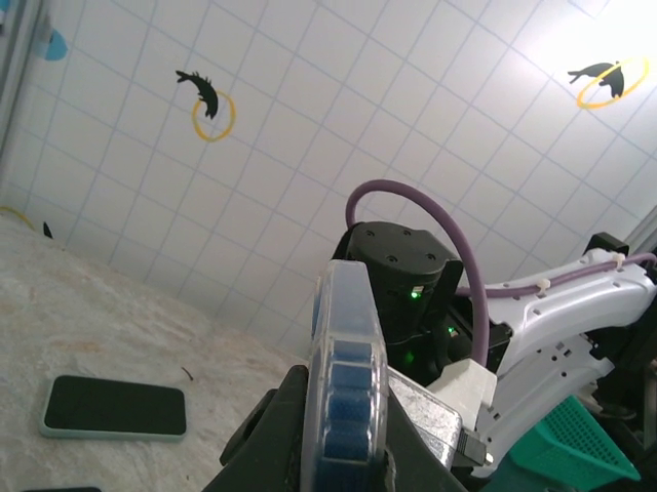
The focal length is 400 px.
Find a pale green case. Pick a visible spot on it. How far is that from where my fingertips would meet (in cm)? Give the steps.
Where the fingertips would meet: pixel (333, 386), depth ≈ 9.6 cm
Pale green case: pixel (113, 407), depth ≈ 44.4 cm
Forward = object depth − fingertip depth = 44.4 − 9.6 = 34.8 cm
Right of the fingertips ≈ -24.0 cm
Down from the fingertips ≈ 14.5 cm
Distance = √(forward² + right² + down²) = √(34.8² + (-24.0)² + 14.5²) = 44.7 cm
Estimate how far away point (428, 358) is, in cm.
27.7
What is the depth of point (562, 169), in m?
0.69
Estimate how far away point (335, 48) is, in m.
0.61
